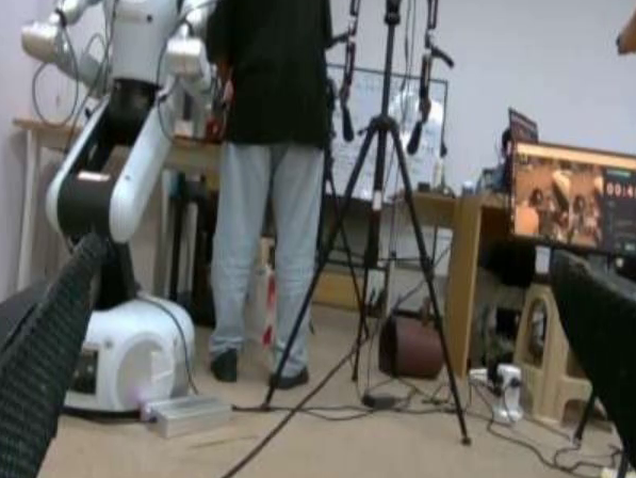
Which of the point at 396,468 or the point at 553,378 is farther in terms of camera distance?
the point at 553,378

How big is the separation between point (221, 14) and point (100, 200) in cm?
81.4

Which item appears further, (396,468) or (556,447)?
(556,447)

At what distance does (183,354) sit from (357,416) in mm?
688

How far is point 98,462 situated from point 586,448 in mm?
1774

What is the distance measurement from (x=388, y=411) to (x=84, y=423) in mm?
1151

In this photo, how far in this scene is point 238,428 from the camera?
163.9 cm

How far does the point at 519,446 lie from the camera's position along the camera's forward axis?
192.9cm

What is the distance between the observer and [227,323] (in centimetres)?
205.4

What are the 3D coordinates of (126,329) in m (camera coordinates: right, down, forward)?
(-0.573, 0.202, 1.515)

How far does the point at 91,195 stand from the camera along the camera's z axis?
1.478 meters

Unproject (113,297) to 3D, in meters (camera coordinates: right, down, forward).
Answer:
(-0.655, 0.140, 1.625)

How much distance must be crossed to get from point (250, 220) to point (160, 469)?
2.865 feet

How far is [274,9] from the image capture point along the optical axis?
6.313 ft

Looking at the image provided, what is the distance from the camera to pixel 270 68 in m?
1.905

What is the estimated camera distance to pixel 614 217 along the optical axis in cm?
246.7

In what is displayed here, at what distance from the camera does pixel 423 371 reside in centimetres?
266.2

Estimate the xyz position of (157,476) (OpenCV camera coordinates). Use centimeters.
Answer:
(-39.6, 43.8, 123.8)

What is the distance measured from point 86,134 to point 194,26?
45.3 centimetres

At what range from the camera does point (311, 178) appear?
2039 millimetres
